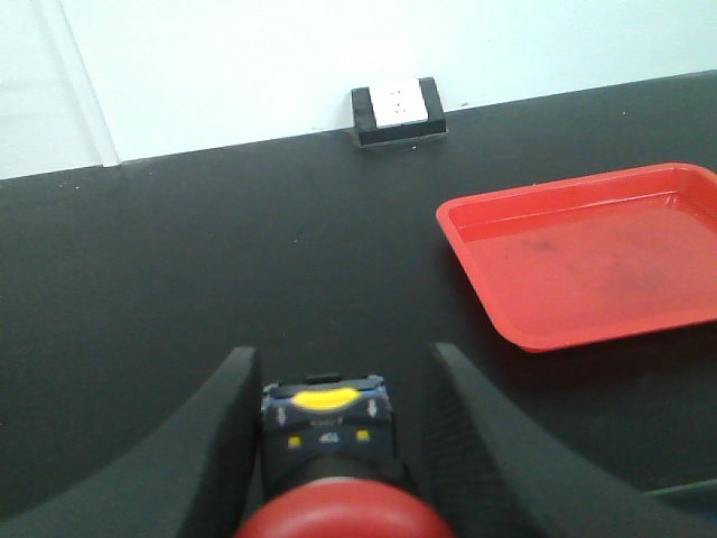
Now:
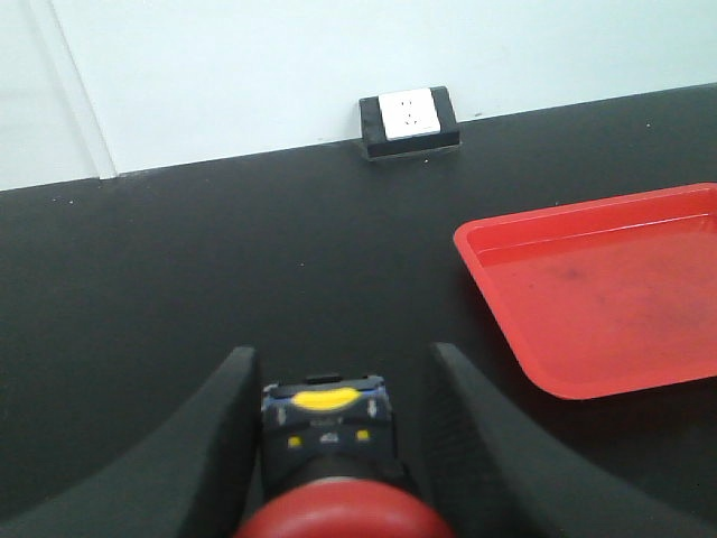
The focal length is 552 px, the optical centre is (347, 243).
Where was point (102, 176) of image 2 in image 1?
[106, 164]
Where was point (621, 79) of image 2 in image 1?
[599, 70]
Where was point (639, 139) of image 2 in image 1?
[614, 126]
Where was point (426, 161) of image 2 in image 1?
[414, 148]
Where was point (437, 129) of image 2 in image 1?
[425, 117]
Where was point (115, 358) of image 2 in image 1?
[124, 324]
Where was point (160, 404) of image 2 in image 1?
[167, 362]
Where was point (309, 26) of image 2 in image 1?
[303, 20]
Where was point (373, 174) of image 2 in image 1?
[364, 160]
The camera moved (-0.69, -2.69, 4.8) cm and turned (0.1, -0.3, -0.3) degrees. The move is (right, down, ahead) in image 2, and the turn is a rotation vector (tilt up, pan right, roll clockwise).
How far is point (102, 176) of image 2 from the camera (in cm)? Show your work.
Match in image 1: (106, 164)
Lens distortion: small
Corrected for the turn = (106, 164) rotated by (-0.1, 0.3, 0.3) degrees = (110, 164)
Shift in y = 164 - 176 = -12 px
Pixels from centre = 164 - 243 = -79 px
Depth = (focal length · move down - pixels from centre · move ahead) / shift = (552 · (-2.69) - (-79) · 4.8) / (-12) = (-1484.88 - (-379.2)) / (-12) = -1105.68 / (-12) = 92.1 cm
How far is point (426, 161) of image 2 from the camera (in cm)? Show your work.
Match in image 1: (414, 148)
Lens distortion: small
Corrected for the turn = (414, 148) rotated by (-0.1, 0.3, 0.3) degrees = (417, 149)
Shift in y = 149 - 161 = -12 px
Pixels from centre = 149 - 243 = -94 px
Depth = (focal length · move down - pixels from centre · move ahead) / shift = (552 · (-2.69) - (-94) · 4.8) / (-12) = (-1484.88 - (-451.2)) / (-12) = -1033.68 / (-12) = 86.1 cm
